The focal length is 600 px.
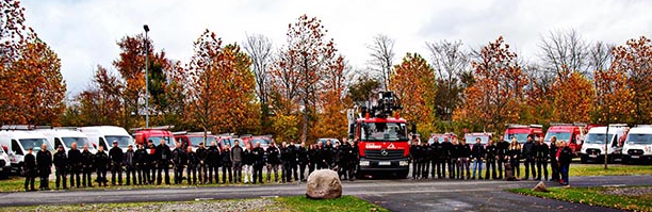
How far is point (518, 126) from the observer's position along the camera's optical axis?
3862cm

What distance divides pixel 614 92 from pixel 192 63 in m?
28.6

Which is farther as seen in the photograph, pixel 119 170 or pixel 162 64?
pixel 162 64

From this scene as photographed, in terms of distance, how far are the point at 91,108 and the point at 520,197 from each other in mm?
42509

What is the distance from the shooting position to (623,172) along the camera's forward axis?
2693 centimetres

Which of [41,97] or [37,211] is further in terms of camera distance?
[41,97]

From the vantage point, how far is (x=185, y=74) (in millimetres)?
32335

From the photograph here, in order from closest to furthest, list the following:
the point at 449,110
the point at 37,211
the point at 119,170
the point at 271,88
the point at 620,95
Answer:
the point at 37,211
the point at 119,170
the point at 620,95
the point at 271,88
the point at 449,110

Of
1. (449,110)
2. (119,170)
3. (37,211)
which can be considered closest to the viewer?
(37,211)

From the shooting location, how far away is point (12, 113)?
90.0ft

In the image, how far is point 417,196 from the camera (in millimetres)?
16260

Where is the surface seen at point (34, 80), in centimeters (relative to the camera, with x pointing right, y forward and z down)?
(-1204, 2490, -106)

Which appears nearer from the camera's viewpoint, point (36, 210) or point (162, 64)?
point (36, 210)

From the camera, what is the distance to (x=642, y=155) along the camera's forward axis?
33.9 meters

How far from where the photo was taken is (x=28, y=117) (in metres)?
33.6

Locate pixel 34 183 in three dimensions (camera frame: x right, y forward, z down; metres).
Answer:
(-10.91, 22.47, 2.91)

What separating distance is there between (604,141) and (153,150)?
26.8 meters

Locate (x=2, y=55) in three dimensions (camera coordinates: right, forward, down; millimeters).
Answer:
(-12719, 23718, -1968)

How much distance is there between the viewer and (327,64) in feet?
146

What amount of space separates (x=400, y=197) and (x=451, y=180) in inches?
297

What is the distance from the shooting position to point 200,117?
33.1 metres

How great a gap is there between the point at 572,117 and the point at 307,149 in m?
30.2

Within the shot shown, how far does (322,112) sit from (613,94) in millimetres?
22582
